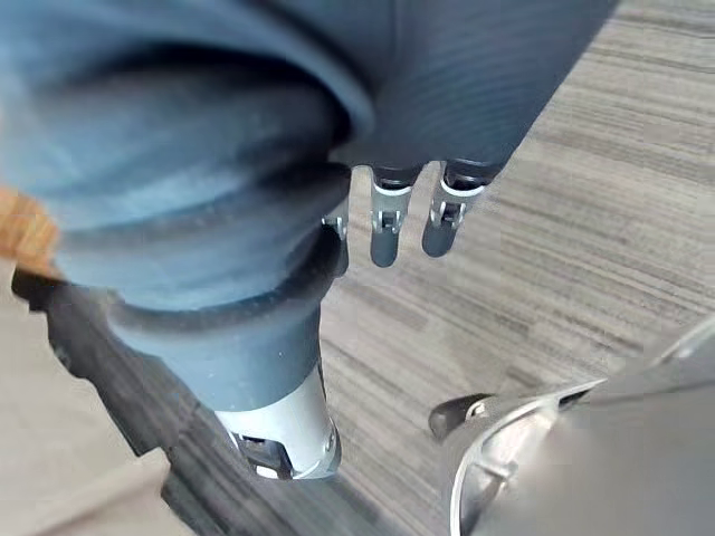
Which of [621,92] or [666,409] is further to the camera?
[621,92]

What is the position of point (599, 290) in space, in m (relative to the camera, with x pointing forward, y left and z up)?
(0.483, -0.357, -0.012)

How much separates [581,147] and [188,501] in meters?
0.927

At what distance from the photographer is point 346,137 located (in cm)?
6.6

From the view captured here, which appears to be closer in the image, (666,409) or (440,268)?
(666,409)

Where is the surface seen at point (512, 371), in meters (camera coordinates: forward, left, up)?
(0.501, -0.241, -0.132)

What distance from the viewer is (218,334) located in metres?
0.060

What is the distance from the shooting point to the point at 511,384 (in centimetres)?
49.8

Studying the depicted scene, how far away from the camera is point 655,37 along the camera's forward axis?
0.520 m

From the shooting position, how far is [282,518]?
578 millimetres

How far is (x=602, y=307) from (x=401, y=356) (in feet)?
0.977

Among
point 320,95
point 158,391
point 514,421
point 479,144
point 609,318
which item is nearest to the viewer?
point 320,95

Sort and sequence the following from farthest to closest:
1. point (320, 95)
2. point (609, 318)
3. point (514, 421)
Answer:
point (609, 318)
point (514, 421)
point (320, 95)

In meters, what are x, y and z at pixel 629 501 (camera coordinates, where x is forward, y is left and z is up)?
(0.088, -0.074, -0.058)

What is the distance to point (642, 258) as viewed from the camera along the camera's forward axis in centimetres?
47.2

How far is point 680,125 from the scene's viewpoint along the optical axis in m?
0.486

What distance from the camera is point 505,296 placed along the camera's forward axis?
52.4 cm

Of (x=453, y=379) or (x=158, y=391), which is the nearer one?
(x=453, y=379)

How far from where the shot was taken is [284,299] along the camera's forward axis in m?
0.061

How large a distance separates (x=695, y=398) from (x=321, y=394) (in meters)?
0.116

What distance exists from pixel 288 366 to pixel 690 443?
0.357 feet

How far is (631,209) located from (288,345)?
60.7cm
